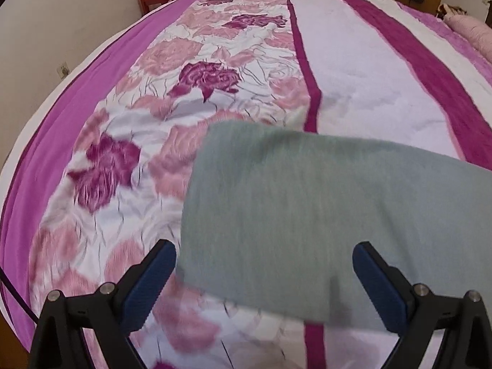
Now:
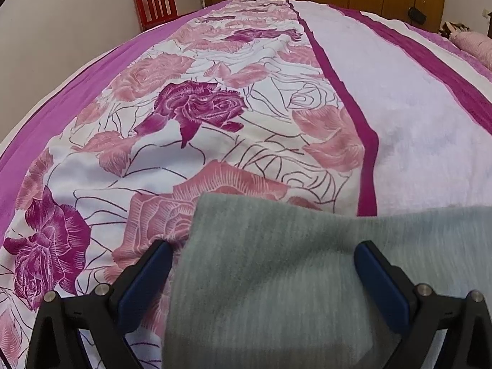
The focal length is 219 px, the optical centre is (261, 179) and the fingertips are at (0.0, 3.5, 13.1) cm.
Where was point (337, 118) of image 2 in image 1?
[296, 84]
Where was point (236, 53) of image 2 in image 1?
[234, 39]
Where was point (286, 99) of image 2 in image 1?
[266, 74]
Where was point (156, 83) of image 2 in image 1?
[177, 63]
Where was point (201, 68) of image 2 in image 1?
[209, 51]
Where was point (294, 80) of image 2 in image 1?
[273, 61]
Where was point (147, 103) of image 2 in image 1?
[172, 76]
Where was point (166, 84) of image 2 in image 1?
[186, 64]
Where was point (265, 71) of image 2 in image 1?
[254, 55]
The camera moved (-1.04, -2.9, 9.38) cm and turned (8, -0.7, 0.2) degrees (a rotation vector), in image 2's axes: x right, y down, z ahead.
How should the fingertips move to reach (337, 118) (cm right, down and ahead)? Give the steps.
Same point in image 1: (296, 84)
Lens distortion: small
Without the rotation = (296, 84) rotated by (-8, 0.7, -0.2) degrees = (297, 118)
Disparity in x = 297 − 337 = -40 px
Pixels from centre = 297 − 261 = 36 px
Depth = (focal length × move right − pixels from centre × move ahead) ÷ disparity = (219 × (-1.04) − 36 × 9.38) ÷ (-40) = (-227.76 − 337.68) ÷ (-40) = -565.44 ÷ (-40) = 14.1 cm
Right of the camera ≈ 5.3 cm
Down from the camera ≈ -4.2 cm
From the fingertips = (right, down, depth) − fingertips = (5.3, -4.2, 14.1) − (0.0, 3.5, 13.1) = (5.3, -7.7, 1.0) cm
Between the fingers? no
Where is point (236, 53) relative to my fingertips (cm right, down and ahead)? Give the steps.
Same point in image 1: (234, 39)
Lens distortion: too large to triangulate
Depth ≈ 22.6 cm
Right of the camera ≈ -2.9 cm
Down from the camera ≈ -14.8 cm
From the fingertips = (right, down, depth) − fingertips = (-2.9, -14.8, 22.6) − (0.0, 3.5, 13.1) = (-2.9, -18.3, 9.5) cm
Between the fingers? no
